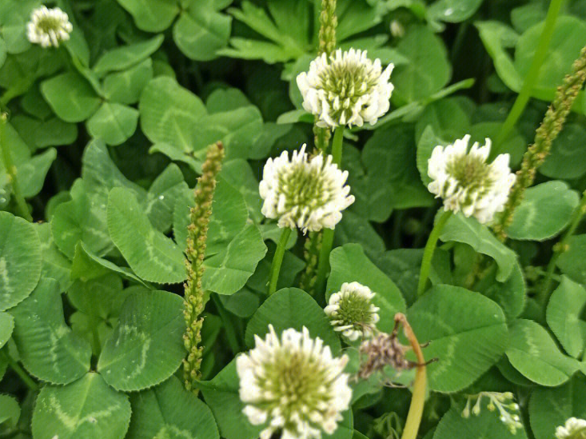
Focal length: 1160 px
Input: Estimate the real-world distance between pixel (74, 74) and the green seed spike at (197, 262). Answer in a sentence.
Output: The real-world distance between pixel (74, 74) and the green seed spike at (197, 262) is approximately 10.8 centimeters.
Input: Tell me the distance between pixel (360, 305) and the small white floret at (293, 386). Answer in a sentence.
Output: The small white floret at (293, 386) lies at a distance from pixel (360, 305) of about 4.7 centimeters.
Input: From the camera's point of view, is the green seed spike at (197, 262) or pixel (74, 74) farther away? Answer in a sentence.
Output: Of pixel (74, 74) and the green seed spike at (197, 262), the one with the larger depth is pixel (74, 74).
